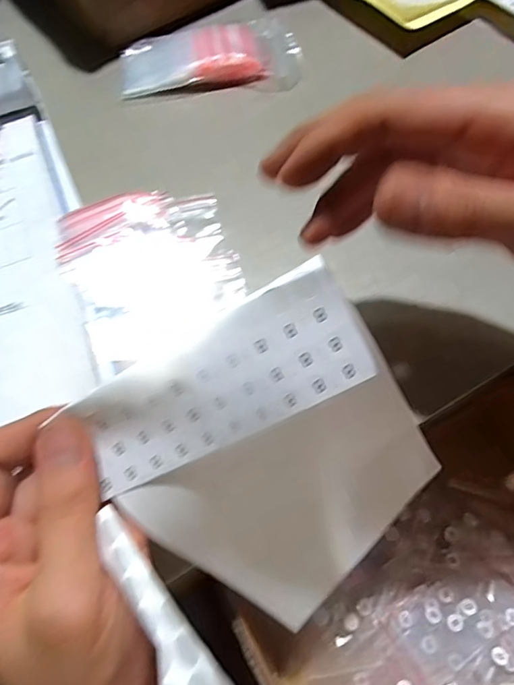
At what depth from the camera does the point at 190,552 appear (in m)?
0.217

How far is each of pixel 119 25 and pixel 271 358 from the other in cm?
38.1

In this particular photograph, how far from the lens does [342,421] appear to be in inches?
8.99

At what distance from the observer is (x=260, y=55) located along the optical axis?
1.278 feet

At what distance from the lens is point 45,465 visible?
186 mm

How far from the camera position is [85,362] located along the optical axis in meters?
0.281

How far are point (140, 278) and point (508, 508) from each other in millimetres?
317

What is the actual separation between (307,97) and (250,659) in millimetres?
391

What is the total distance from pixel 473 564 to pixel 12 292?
36.3 centimetres

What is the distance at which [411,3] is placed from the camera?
0.394m

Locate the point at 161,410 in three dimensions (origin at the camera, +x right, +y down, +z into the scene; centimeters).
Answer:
(-3.7, 2.6, 18.7)

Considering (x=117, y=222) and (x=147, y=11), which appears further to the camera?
(x=147, y=11)

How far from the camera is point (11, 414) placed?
26.7 cm

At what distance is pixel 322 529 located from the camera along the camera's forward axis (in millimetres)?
259

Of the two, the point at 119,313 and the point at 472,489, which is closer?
the point at 119,313

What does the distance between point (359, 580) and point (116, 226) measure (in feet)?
0.958

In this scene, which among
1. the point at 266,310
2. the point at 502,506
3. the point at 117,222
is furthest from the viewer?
the point at 502,506

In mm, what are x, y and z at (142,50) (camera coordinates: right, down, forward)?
(-97, -248, 413)

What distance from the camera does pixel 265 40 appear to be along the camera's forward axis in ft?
1.298

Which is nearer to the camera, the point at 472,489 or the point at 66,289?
the point at 66,289

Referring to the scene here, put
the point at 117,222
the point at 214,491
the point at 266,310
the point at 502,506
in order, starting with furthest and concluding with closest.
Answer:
1. the point at 502,506
2. the point at 117,222
3. the point at 214,491
4. the point at 266,310

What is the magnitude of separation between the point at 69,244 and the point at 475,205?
24.7cm

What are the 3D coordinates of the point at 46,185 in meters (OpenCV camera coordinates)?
(-0.149, -0.111, 0.343)
